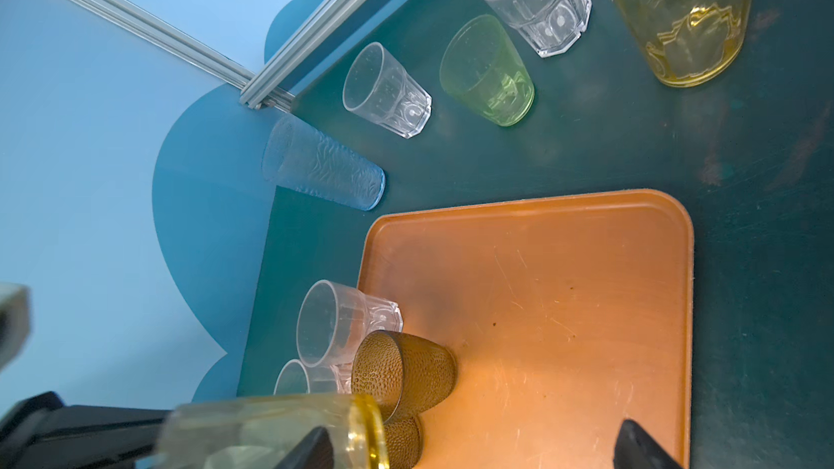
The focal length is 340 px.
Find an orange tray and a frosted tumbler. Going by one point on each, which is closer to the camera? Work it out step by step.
Orange tray: at (550, 287), depth ≈ 29.4 cm
Frosted tumbler: at (308, 163), depth ≈ 40.4 cm
Depths: 29.4 < 40.4
Closer: orange tray
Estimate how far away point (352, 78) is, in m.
0.44
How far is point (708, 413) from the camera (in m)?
0.21
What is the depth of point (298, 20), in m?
0.63
